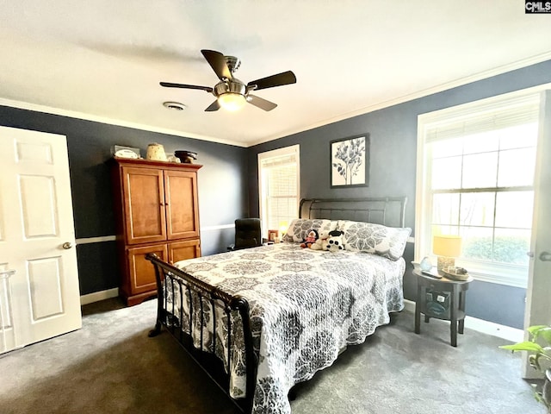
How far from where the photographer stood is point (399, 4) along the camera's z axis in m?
1.43

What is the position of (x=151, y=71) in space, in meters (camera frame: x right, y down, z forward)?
(-1.13, -1.23, 2.12)

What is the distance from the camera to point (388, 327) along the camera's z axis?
2.46 meters

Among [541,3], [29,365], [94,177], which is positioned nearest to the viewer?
[541,3]

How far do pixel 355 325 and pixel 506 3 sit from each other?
2.43 meters

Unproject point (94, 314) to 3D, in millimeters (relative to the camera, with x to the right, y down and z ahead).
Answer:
(-2244, 1327, 2896)

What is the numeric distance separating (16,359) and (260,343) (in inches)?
95.7

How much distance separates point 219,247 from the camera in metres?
4.58

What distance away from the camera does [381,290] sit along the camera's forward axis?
2244mm

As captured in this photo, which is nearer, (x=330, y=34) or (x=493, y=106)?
(x=330, y=34)

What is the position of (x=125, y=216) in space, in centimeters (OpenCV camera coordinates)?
(-195, 12, 304)

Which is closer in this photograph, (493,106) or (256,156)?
(493,106)

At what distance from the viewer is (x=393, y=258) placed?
8.17 feet

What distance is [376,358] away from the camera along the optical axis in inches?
78.3

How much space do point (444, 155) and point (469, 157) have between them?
0.73 feet

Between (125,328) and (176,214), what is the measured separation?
155 cm

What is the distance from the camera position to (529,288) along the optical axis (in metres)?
1.73

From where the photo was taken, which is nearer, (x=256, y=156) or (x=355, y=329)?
(x=355, y=329)

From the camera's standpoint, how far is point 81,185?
125 inches

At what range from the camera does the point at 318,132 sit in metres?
3.71

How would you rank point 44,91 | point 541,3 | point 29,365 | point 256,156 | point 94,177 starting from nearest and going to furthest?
point 541,3 → point 29,365 → point 44,91 → point 94,177 → point 256,156

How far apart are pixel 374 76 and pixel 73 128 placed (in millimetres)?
3749

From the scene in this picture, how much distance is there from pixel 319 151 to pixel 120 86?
105 inches
